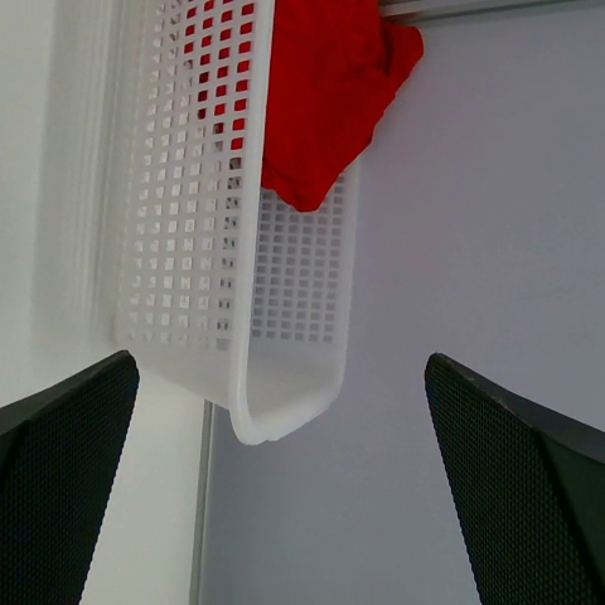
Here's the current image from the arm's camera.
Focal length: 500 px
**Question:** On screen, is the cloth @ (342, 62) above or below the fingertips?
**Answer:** above

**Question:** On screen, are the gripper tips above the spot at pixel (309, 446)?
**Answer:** yes

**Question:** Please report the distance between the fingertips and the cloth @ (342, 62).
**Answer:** about 358 mm

